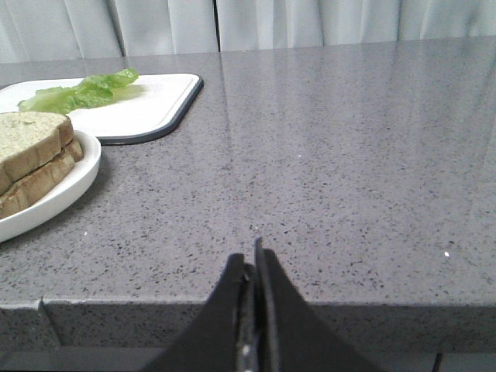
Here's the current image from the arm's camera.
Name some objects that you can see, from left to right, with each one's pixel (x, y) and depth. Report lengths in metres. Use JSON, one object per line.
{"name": "brown bread sandwich", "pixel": [38, 150], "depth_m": 0.295}
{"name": "white plate", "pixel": [78, 180], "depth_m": 0.278}
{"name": "green lettuce leaf", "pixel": [94, 91], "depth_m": 0.481}
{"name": "white plate", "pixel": [153, 106], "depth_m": 0.466}

